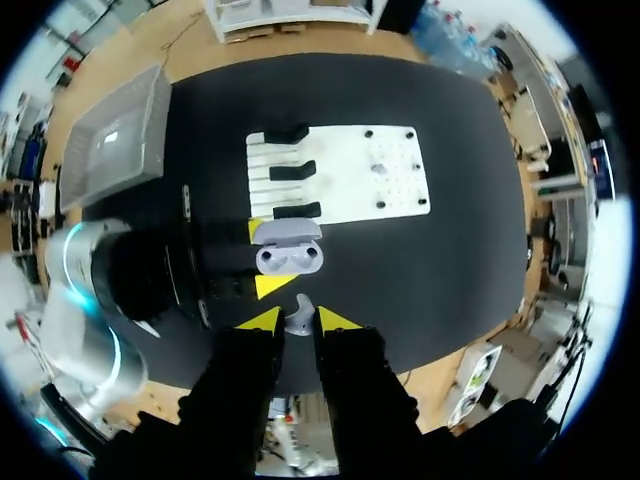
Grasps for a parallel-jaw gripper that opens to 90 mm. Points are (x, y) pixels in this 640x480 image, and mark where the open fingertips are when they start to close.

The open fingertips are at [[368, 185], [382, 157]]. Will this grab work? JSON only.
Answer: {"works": true}

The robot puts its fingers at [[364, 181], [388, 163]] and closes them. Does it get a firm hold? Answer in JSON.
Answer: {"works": true}

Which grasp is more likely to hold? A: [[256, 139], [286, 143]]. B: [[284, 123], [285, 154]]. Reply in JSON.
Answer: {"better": "B", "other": "finger_hits_object"}

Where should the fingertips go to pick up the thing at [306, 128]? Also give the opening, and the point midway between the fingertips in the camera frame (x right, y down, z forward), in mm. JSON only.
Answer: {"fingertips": [[285, 126], [287, 151]], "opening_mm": 45, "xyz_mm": [-32, -145, 301]}

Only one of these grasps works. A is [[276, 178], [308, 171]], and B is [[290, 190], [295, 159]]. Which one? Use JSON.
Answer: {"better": "B", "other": "too_narrow"}

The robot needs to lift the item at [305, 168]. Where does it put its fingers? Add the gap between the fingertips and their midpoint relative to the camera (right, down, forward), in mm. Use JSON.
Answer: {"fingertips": [[291, 161], [293, 188]], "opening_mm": 41, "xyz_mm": [-22, -86, 303]}

